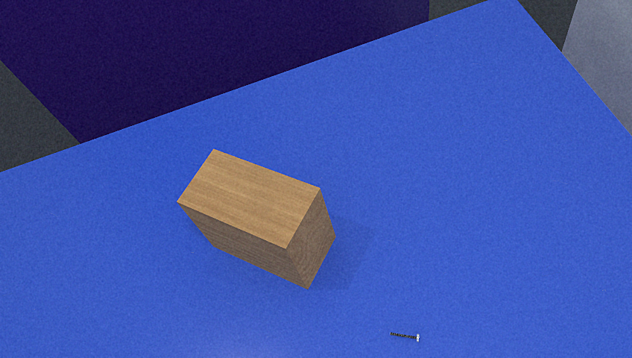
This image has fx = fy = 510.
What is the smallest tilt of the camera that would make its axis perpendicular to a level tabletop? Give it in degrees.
About 33°.
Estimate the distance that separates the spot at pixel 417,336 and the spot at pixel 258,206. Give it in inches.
About 7.2 in.
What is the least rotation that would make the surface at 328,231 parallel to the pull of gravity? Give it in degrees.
About 0°.
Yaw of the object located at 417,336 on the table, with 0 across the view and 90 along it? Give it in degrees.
About 12°.
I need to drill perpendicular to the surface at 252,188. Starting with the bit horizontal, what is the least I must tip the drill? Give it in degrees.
About 90°.
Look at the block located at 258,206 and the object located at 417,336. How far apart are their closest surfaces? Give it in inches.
About 3.6 in.
